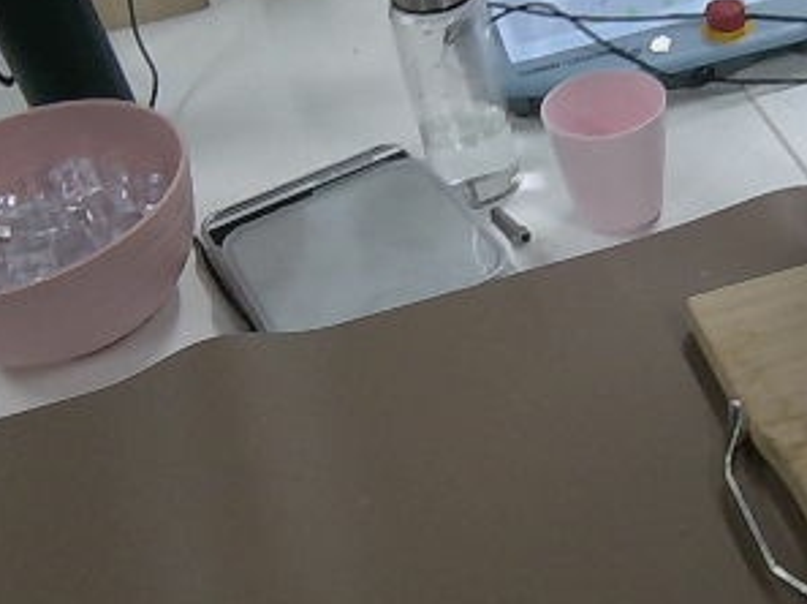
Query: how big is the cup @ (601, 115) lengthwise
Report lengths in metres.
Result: 0.101 m
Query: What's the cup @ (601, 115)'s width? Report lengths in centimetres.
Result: 6.5 cm
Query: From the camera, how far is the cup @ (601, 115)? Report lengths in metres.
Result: 0.771 m
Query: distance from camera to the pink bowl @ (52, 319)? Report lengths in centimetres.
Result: 67.7 cm
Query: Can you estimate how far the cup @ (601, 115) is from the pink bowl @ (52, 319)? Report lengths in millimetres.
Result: 332 mm
